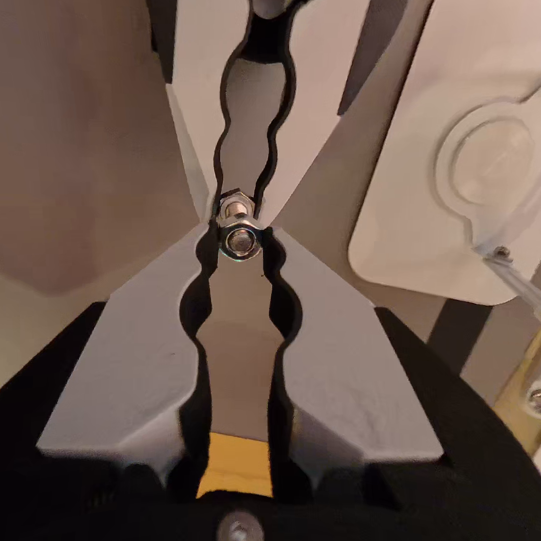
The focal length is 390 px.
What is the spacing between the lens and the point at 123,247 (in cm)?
30.0

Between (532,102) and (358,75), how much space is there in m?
0.223

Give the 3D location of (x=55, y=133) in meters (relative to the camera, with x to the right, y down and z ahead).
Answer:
(-0.154, -0.098, 0.264)

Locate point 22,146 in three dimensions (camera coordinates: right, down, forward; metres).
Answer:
(-0.178, -0.089, 0.263)

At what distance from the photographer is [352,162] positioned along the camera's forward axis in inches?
12.00

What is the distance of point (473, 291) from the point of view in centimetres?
35.8

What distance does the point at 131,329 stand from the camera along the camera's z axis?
0.279ft

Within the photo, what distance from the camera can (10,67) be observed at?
0.245 m

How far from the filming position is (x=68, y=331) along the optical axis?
8.3 centimetres

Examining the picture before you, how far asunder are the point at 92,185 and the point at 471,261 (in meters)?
0.314

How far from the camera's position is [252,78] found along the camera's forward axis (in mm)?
272

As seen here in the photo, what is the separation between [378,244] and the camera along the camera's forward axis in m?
0.329

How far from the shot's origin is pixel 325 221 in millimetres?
319

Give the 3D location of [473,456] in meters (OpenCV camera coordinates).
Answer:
(0.032, 0.030, 0.066)
